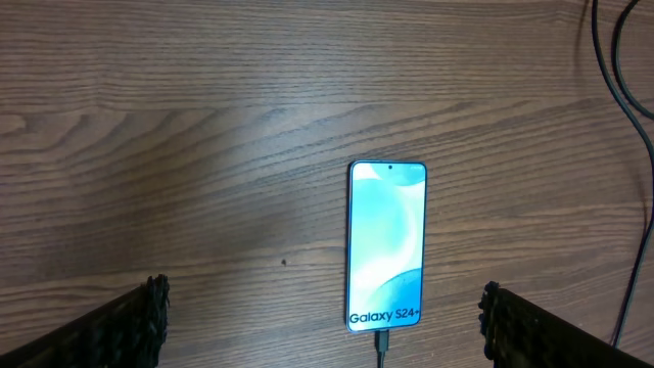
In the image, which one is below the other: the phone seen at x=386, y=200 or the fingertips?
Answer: The fingertips
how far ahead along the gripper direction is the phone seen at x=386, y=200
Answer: About 19.5 cm
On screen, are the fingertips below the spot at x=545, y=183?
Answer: Yes
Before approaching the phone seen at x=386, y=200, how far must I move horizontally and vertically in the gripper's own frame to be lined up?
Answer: 5.4 cm right, 7.4 cm down
